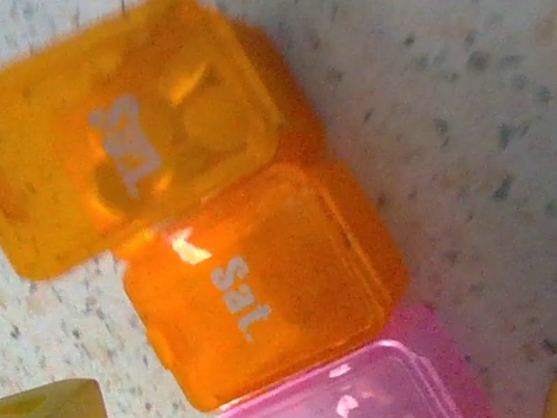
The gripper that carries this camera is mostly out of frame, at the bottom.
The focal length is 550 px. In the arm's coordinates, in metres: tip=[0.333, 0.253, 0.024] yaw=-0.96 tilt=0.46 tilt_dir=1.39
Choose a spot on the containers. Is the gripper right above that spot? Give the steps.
Containers: at (257, 281)
Going straight down, the gripper lands at: (323, 405)
Offset right in the picture ≈ -0.006 m
Offset up in the picture ≈ 0.024 m
Picture right, in the arm's axes = (cos(yaw), sin(yaw)) = (cos(-0.96), sin(-0.96)) = (0.574, -0.819)
Picture up, in the arm's axes = (-sin(yaw), cos(yaw)) = (0.819, 0.574)
Move = offset right × picture right + offset up × picture up = -0.006 × (0.574, -0.819) + 0.024 × (0.819, 0.574) = (0.016, 0.019) m
Goal = tip + move = (0.333, 0.253) + (0.016, 0.019) = (0.349, 0.272) m
Distance to move = √(0.016² + 0.019²) = 0.025 m
Lined up (within 0.02 m)? 0.025 ≥ 0.02, so no
